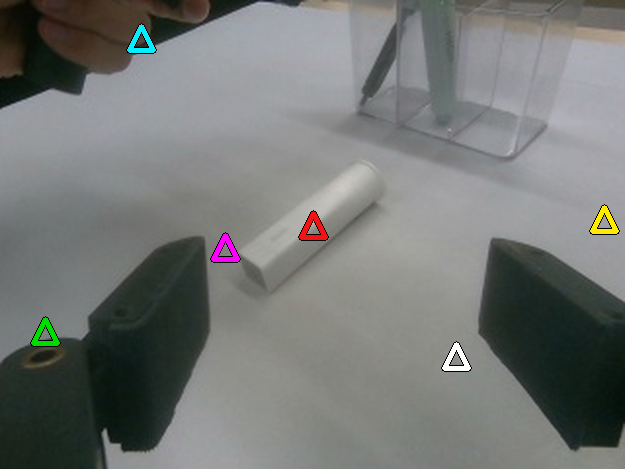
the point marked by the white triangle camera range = 6.9 inches.
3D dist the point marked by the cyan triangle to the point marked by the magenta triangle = 4.4 inches.
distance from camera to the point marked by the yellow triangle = 8.7 inches.
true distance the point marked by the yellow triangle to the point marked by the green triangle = 11.4 inches.
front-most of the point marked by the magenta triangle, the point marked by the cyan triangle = The point marked by the cyan triangle.
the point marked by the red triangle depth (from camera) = 8.4 inches.
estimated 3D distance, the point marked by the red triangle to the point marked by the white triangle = 3.5 inches.
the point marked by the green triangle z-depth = 8.2 inches.
